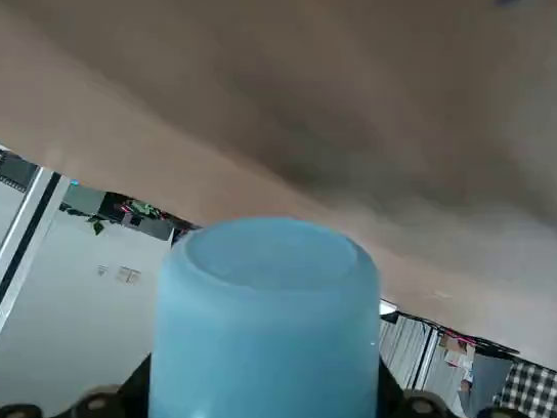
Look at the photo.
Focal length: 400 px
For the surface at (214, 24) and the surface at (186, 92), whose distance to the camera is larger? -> The surface at (186, 92).
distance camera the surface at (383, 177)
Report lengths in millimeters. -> 121 mm.
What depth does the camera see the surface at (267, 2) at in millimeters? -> 64 mm.
